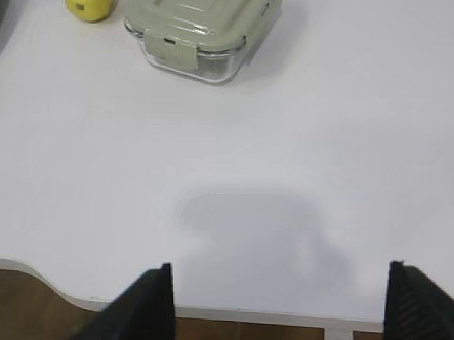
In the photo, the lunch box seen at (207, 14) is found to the left of the gripper.
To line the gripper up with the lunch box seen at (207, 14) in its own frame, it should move 5.1 centimeters to the left and 3.8 centimeters up.
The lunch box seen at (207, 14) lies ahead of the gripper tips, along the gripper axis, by 33.3 centimeters.
